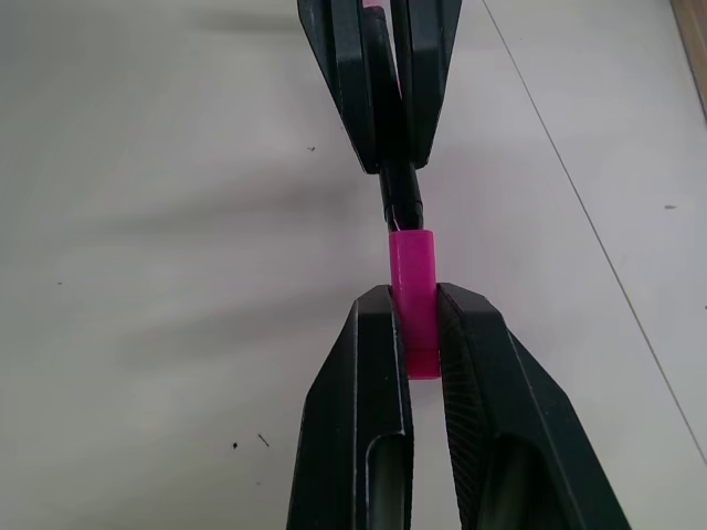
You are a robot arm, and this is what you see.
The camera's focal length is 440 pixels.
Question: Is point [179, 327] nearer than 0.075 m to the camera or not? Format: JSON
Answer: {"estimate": false}

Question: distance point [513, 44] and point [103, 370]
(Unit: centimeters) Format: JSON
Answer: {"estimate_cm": 28.6}

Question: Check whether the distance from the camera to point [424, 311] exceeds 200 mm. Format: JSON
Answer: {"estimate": false}

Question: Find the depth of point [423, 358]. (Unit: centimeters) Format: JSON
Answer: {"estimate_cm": 9.2}

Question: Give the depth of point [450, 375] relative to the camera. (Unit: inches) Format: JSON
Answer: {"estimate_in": 3.0}

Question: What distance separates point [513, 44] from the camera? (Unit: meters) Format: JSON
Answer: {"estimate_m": 0.274}

